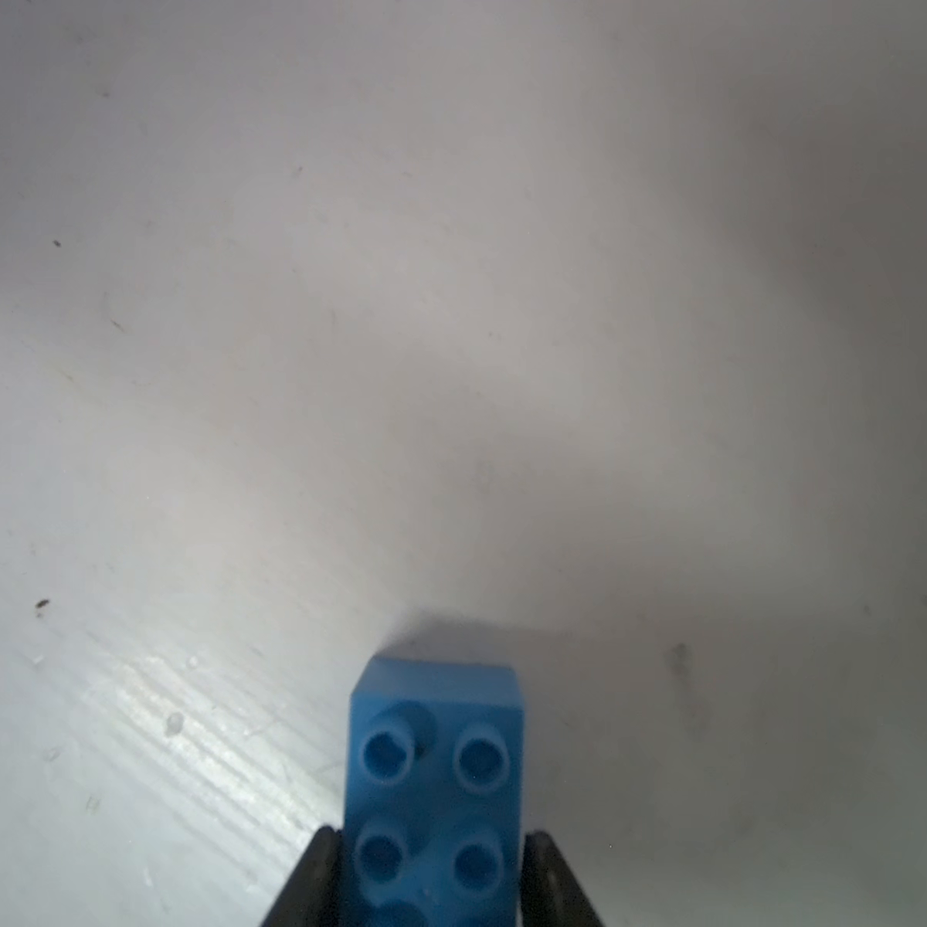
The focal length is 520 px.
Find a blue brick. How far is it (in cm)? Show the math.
Pixel: (429, 870)
Endpoints: (346, 791), (519, 800)
Span in pixels = √((519 - 346)² + (800 - 791)²) = 173 px
Actual span ≈ 2.7 cm
Depth = focal length × actual span / span in pixels = 520 × 2.7 / 173 = 8.1 cm
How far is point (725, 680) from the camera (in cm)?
11.8
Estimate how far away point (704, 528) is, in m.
0.12
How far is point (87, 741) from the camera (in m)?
0.12
